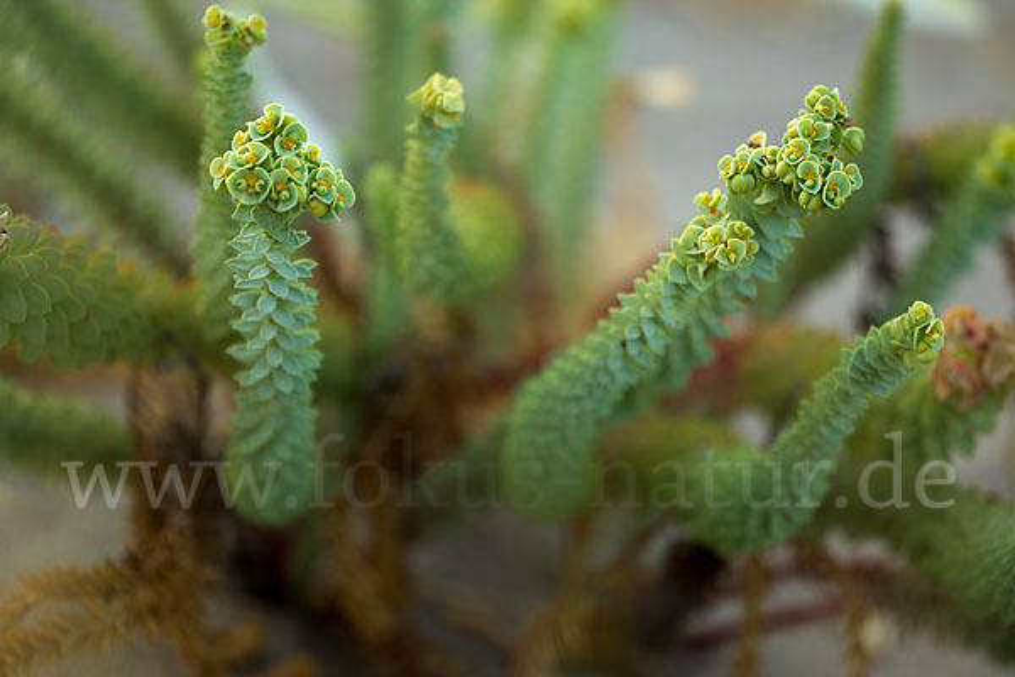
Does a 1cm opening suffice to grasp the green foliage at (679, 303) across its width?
No
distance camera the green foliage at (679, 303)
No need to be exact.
39cm from the camera.
